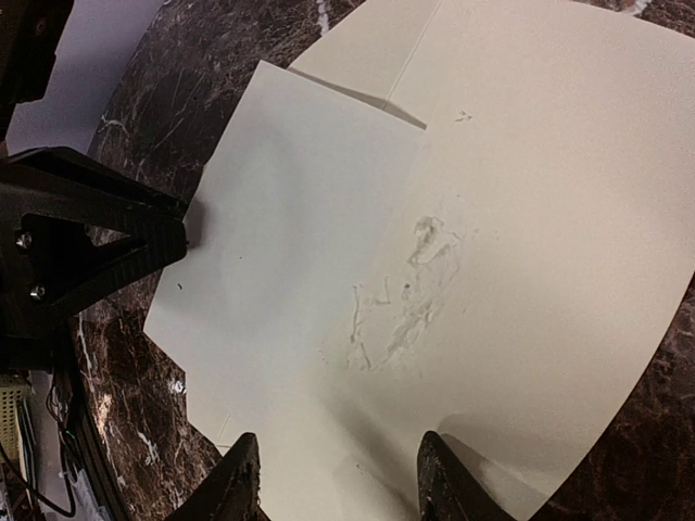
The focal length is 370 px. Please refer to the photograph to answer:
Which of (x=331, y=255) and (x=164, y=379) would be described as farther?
(x=164, y=379)

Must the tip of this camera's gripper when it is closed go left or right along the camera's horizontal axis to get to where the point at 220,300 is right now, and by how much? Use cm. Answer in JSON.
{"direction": "left", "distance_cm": 5.1}

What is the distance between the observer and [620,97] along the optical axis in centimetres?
7.6

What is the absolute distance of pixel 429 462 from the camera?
3.14 inches

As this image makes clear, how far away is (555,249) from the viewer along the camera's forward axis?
83 millimetres

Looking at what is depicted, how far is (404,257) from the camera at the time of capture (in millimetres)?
107

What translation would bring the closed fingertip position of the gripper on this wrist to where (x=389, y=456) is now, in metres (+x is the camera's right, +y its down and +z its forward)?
(0.015, 0.007, 0.008)

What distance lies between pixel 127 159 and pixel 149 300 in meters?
0.146

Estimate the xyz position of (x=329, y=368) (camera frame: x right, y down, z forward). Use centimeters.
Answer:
(-0.2, 3.5, 11.7)

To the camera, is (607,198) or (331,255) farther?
(331,255)

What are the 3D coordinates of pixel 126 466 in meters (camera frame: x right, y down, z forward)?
(-0.150, 0.146, 0.209)

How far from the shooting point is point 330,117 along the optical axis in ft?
0.423

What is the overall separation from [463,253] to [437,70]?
0.065 metres

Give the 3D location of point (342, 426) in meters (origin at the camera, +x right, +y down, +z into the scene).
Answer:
(0.002, 0.053, 0.112)

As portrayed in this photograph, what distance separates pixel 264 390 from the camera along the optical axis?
0.134 metres

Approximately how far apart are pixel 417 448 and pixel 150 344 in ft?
0.554

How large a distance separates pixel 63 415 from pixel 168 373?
236 mm

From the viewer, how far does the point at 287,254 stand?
13.4 cm

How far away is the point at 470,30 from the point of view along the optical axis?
10.6cm

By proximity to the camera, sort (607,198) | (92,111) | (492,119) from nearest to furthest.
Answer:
(607,198) → (492,119) → (92,111)

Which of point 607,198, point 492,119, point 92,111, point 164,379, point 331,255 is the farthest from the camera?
point 92,111

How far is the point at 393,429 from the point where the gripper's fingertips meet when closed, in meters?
0.019

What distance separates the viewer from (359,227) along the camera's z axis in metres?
0.118

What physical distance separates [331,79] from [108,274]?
120mm

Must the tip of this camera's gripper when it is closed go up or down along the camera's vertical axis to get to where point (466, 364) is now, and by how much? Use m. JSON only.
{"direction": "up", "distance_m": 0.025}

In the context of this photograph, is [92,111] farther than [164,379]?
Yes

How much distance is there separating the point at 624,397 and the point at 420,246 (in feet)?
0.229
